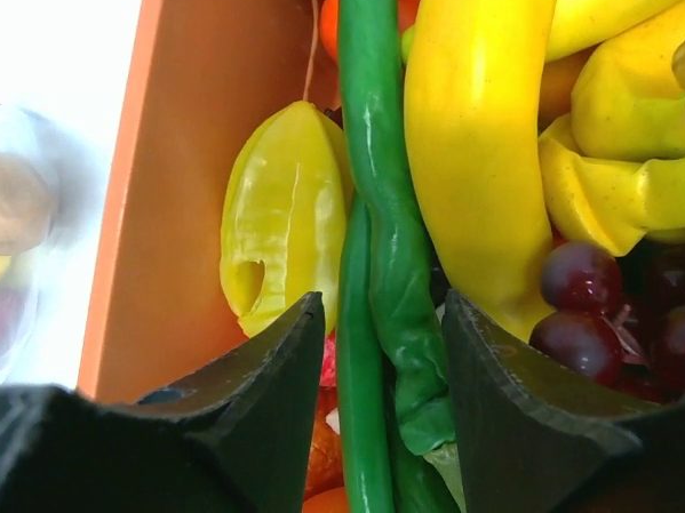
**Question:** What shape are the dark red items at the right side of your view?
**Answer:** Round, like small balls

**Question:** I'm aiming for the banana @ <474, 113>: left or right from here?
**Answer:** Right.

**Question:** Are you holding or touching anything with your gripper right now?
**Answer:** My fingers are on either side of some long green items, but I can't tell whether I have a firm grip on them.

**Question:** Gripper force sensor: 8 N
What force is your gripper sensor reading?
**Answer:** My gripper force sensor reads 8 N.

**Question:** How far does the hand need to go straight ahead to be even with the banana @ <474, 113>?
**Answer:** 16 mm.

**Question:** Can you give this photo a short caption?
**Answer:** A dark two-fingered gripper reaches into an orange container of colourful fruit and vegetable shapes.

